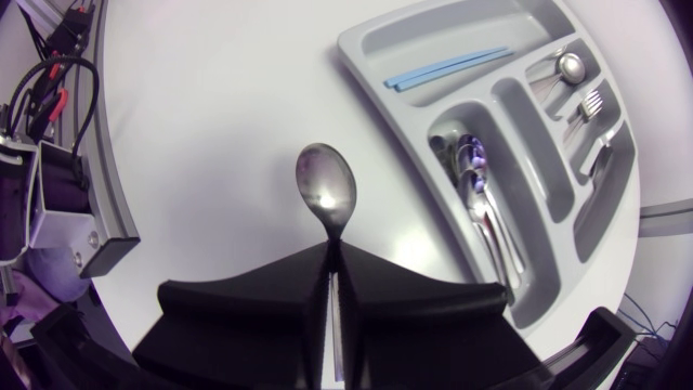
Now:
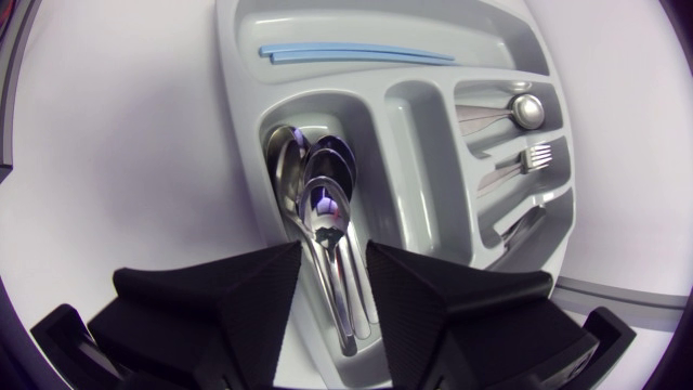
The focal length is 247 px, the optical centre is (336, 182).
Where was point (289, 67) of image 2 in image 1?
[411, 91]
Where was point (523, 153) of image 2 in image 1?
[580, 105]
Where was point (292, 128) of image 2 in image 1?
[439, 136]
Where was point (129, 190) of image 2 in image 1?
[313, 221]
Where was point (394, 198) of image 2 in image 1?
[520, 167]
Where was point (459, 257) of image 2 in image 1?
[566, 199]
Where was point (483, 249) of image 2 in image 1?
[580, 188]
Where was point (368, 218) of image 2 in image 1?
[501, 187]
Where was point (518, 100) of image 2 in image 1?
[561, 61]
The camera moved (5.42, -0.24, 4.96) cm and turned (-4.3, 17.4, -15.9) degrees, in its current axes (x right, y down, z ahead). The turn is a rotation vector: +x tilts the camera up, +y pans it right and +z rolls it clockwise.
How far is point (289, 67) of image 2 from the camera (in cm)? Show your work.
Match in image 1: (411, 91)
Lens distortion: too large to triangulate
Estimated depth: about 14.4 cm
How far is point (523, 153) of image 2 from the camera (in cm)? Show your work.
Match in image 1: (580, 105)
Lens distortion: too large to triangulate
Estimated depth: about 22.7 cm
